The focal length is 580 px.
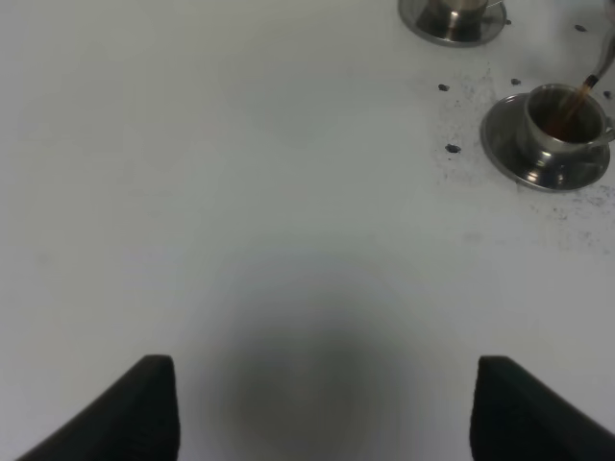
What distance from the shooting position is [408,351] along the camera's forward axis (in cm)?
35.2

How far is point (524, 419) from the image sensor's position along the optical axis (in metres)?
0.09

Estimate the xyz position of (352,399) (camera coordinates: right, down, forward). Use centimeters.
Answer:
(2.2, 9.4, 33.5)

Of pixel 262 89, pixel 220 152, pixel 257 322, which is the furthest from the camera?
pixel 262 89

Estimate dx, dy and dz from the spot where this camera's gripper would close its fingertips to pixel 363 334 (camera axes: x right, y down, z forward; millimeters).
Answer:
(28, 31, 232)

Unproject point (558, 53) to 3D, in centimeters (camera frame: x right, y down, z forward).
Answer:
(20.9, -15.4, 50.1)

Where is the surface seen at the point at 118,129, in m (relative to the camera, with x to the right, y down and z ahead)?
(-0.142, -0.077, 0.430)

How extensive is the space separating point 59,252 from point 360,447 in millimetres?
222

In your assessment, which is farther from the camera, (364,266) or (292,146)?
(292,146)

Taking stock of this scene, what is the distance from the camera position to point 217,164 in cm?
41.8

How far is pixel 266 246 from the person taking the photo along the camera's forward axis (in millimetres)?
385

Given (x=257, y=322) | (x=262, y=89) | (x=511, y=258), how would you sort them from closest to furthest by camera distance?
(x=257, y=322) → (x=511, y=258) → (x=262, y=89)

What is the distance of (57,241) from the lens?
1.240 feet

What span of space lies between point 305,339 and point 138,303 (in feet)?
0.34

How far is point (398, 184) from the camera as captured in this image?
0.42 m

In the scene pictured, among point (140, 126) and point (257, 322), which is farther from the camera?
point (140, 126)

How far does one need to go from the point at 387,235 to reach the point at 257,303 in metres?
0.10

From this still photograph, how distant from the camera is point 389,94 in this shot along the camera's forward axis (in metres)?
0.47

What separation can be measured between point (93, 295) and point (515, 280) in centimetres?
26.7

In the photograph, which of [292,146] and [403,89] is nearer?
[292,146]

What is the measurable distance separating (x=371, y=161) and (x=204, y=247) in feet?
0.45

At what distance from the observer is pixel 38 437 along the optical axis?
0.31 m

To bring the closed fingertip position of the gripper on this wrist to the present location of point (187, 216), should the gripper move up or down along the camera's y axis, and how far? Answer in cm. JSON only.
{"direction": "up", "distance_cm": 4.2}

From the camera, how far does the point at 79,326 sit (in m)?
0.35

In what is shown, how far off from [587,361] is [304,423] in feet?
0.57

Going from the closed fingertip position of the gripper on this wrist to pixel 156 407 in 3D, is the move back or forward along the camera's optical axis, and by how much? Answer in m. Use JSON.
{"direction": "back", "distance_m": 0.028}

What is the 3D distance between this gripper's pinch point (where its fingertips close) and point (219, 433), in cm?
21.8
